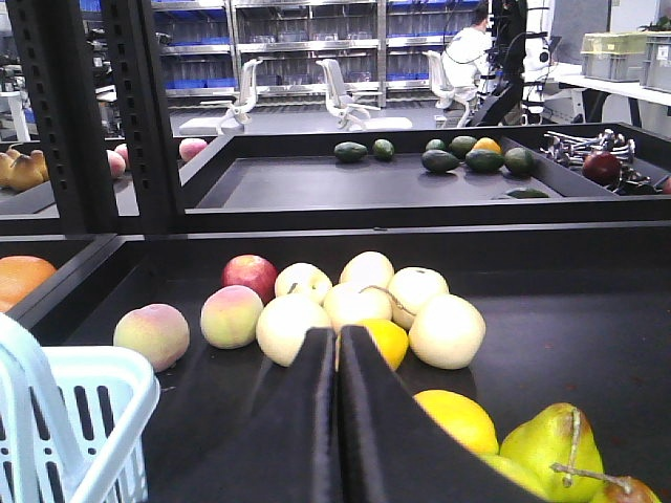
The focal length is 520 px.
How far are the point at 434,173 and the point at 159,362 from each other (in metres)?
0.926

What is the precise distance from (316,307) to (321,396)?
0.501 m

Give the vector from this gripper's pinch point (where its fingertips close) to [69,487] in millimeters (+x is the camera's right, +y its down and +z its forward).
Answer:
(-127, 92, 133)

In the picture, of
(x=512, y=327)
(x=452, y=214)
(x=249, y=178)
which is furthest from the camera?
(x=249, y=178)

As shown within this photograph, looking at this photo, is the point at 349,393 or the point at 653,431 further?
the point at 653,431

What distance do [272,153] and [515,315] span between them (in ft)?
3.365

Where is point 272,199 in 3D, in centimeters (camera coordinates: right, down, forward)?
(-13.9, -8.1, 117.4)

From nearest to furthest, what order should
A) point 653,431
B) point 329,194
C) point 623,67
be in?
point 653,431, point 329,194, point 623,67

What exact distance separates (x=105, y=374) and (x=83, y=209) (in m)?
0.537

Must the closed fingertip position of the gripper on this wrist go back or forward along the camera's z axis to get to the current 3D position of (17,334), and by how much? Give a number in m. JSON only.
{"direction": "forward", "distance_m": 0.109}

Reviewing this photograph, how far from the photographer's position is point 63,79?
2.545 ft

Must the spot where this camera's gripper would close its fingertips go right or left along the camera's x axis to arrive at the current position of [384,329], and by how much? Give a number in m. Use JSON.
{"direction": "right", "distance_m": 0.054}

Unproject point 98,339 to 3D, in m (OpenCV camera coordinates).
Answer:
(-0.288, 0.127, 0.642)

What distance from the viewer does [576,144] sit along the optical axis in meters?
1.415

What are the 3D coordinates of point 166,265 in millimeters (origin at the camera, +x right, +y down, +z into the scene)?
(-259, 47, 809)

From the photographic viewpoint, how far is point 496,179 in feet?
4.099

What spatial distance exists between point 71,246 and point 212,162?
536 millimetres

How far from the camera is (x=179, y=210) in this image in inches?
34.01

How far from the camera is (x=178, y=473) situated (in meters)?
0.458

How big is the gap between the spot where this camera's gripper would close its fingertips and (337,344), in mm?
316

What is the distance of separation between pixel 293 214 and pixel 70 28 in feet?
1.402

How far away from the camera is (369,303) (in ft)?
1.974

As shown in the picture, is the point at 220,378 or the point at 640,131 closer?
the point at 220,378

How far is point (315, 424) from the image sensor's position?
77 millimetres

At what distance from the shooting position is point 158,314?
587 millimetres

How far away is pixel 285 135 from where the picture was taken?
1.547m

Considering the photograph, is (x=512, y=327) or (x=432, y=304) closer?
(x=432, y=304)
